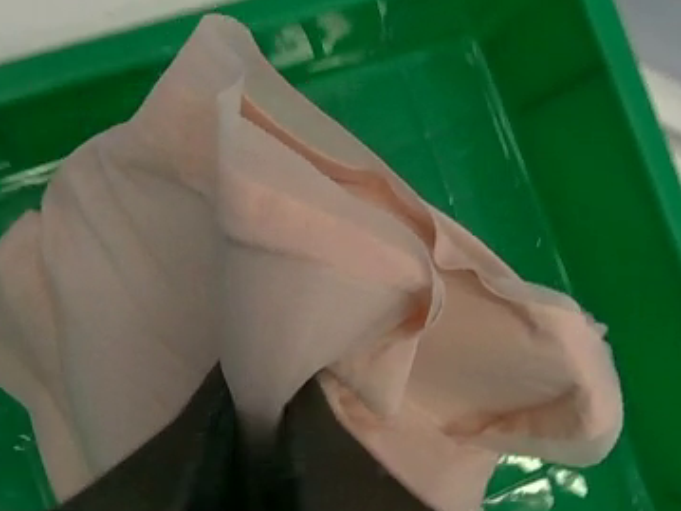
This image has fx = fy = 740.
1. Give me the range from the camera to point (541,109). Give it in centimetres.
26.1cm
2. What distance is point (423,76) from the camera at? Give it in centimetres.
27.4cm
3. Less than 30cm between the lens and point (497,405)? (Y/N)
Y
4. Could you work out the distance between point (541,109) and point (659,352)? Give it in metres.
0.091m
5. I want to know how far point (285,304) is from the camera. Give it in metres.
0.121m
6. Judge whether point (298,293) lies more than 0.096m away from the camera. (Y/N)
Y
